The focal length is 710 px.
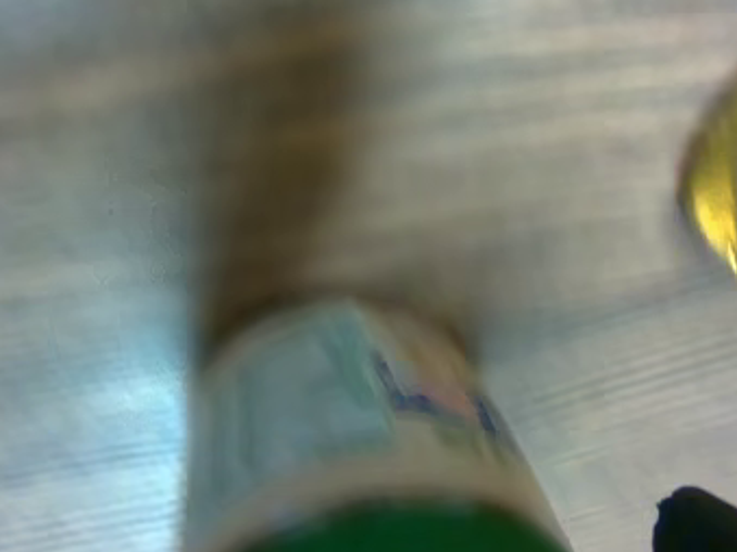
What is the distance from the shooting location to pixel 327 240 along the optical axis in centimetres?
14.4

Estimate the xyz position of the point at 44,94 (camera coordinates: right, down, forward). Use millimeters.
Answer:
(-57, -32, 120)

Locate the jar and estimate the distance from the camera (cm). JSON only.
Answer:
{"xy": [359, 483], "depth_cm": 10.0}

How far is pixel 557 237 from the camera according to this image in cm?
15.4

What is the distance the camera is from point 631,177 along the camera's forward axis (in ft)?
0.494

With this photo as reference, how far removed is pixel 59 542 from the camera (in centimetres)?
16.8

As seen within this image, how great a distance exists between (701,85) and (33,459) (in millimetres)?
163

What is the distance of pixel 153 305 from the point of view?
14.3 cm

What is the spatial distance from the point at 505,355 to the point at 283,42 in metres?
0.087

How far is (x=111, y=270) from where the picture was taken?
138 millimetres

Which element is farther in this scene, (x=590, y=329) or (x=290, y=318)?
(x=590, y=329)

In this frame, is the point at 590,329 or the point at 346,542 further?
the point at 590,329

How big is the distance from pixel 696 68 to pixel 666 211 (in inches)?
1.20

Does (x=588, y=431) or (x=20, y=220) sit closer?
(x=20, y=220)

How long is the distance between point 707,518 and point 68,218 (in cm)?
11.5

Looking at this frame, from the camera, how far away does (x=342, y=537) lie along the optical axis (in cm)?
9.2

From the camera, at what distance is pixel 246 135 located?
13.1 centimetres

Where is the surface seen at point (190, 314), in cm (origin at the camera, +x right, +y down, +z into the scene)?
(-3.7, 0.8, 14.6)
